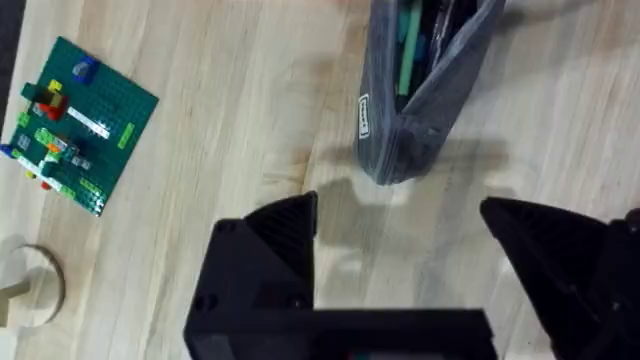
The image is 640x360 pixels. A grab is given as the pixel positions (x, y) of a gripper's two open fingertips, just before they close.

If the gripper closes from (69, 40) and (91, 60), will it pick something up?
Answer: No

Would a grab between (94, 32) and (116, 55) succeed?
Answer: No

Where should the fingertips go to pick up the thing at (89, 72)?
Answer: [[74, 63], [100, 78]]

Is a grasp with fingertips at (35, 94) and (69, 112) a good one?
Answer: Yes

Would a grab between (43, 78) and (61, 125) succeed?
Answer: Yes

